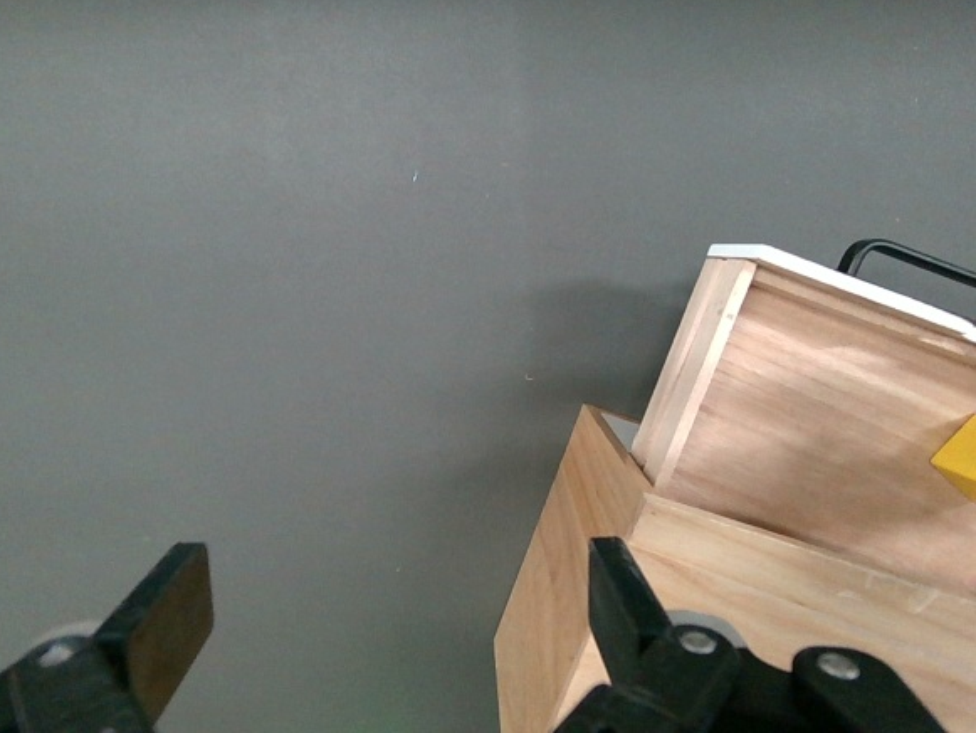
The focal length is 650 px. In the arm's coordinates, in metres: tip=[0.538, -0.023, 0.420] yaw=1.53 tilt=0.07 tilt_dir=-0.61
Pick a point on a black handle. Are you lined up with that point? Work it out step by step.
Black handle: at (854, 254)
Going straight down, the gripper lands at: (451, 333)
Error right in the picture ≈ 0.277 m
Error up in the picture ≈ 0.069 m
Picture right, in the arm's axes = (cos(yaw), sin(yaw)) = (cos(1.53), sin(1.53)) = (0.041, 0.999)
Picture up, in the arm's axes = (-sin(yaw), cos(yaw)) = (-0.999, 0.041)
Move = error right × picture right + error up × picture up = 0.277 × (0.041, 0.999) + 0.069 × (-0.999, 0.041) = (-0.058, 0.280) m
Goal = tip + move = (0.538, -0.023) + (-0.058, 0.280) = (0.480, 0.257) m
Length of the move = √((-0.058)² + 0.280²) = 0.286 m
Lined up (within 0.02 m)? 0.286 ≥ 0.02, so no
